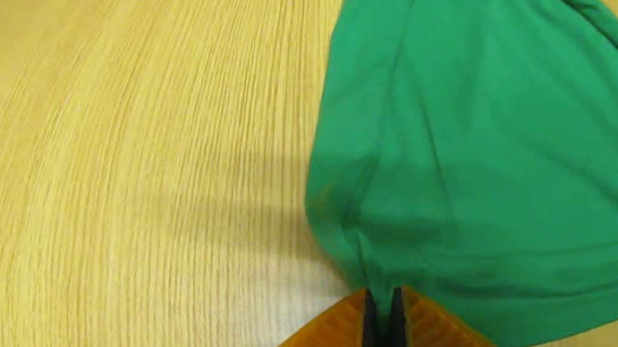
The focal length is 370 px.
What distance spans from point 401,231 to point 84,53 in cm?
26.8

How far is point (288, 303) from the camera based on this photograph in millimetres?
148

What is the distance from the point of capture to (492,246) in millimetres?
147

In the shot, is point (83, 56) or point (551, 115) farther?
point (83, 56)

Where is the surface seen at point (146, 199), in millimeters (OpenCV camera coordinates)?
(-86, 16, 178)

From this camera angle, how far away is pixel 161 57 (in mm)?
224

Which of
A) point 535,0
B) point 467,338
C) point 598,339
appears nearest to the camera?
point 467,338

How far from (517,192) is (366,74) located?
11.0 centimetres

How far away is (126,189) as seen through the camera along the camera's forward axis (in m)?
0.182

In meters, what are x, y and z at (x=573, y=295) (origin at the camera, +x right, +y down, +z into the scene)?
(0.121, 0.070, 0.130)

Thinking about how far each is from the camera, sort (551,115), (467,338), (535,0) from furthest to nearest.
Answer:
(535,0) → (551,115) → (467,338)

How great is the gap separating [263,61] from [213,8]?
0.267 feet

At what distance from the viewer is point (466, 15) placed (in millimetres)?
215

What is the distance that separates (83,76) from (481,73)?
10.74 inches

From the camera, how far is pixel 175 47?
22.8 cm

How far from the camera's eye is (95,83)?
0.217 meters

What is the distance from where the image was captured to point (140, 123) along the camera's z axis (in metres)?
0.200

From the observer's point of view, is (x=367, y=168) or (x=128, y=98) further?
(x=128, y=98)

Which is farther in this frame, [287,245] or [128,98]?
[128,98]

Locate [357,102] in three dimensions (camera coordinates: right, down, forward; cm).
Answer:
(2.5, -4.3, 18.7)

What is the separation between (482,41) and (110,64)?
26.0cm

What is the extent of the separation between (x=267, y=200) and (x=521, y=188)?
12.5 cm

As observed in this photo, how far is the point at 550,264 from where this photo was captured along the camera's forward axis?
5.45 inches
